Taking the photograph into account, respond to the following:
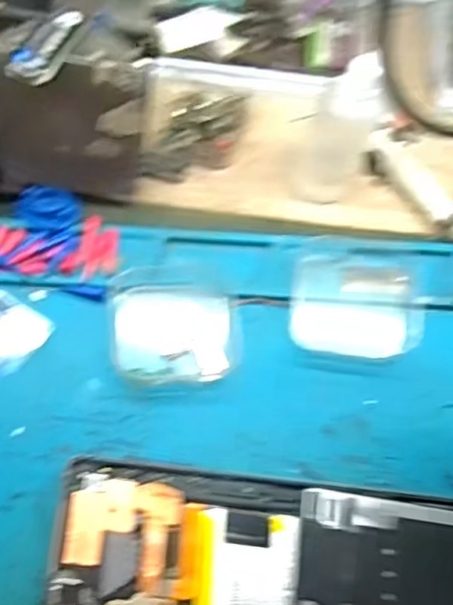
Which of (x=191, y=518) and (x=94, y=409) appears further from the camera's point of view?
(x=94, y=409)

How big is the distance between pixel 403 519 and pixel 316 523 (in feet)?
0.130

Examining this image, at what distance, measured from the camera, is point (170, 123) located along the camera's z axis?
15.37 inches

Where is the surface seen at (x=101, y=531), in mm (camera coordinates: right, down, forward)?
(-56, 104, 249)

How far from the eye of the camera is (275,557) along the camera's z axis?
259 millimetres

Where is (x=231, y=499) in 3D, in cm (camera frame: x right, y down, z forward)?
(0.3, 9.3, 26.9)

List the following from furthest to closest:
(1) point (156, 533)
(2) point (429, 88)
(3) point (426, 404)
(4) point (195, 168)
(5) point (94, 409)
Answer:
(2) point (429, 88)
(4) point (195, 168)
(3) point (426, 404)
(5) point (94, 409)
(1) point (156, 533)

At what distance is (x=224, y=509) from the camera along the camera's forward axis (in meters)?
0.266

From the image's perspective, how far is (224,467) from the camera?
281 millimetres

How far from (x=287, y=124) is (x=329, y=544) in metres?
0.260

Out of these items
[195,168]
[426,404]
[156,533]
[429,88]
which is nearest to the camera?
[156,533]

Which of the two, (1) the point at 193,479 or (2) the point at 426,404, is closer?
(1) the point at 193,479

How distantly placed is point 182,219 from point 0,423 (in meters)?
0.160

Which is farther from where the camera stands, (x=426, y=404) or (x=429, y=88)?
(x=429, y=88)

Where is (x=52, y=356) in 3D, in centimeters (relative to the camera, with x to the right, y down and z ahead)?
(-9.1, 2.8, 30.0)

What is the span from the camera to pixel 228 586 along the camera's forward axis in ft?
0.809

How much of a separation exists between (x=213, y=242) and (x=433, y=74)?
198 mm

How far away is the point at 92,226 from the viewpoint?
0.337m

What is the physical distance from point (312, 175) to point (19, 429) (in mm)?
224

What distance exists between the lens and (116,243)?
0.335 m

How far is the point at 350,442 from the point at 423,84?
0.849 ft

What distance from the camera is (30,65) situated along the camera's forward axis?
0.899ft

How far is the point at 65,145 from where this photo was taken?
32.9cm
